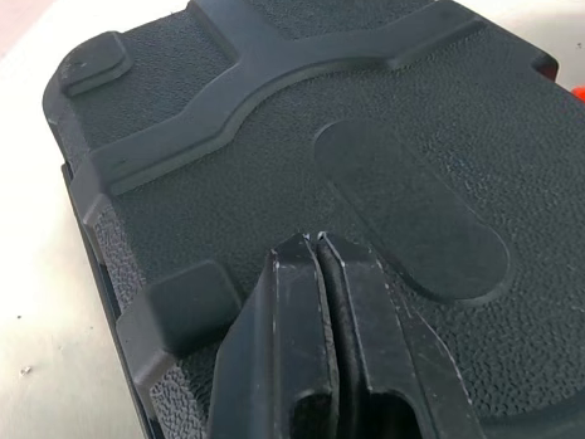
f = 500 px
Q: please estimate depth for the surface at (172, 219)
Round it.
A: 5 in
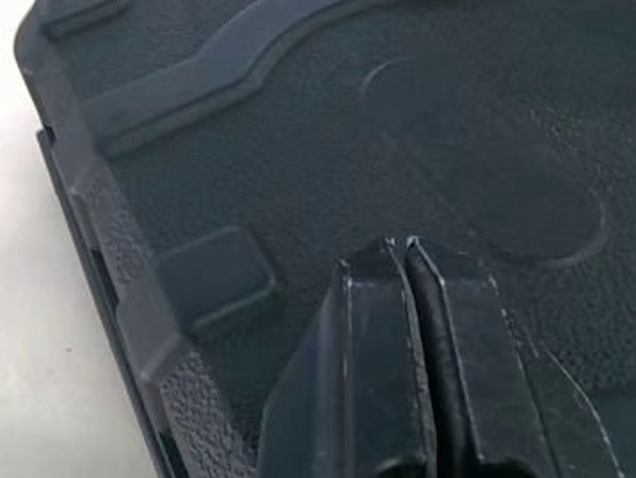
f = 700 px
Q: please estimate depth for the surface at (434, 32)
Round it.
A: 6 in
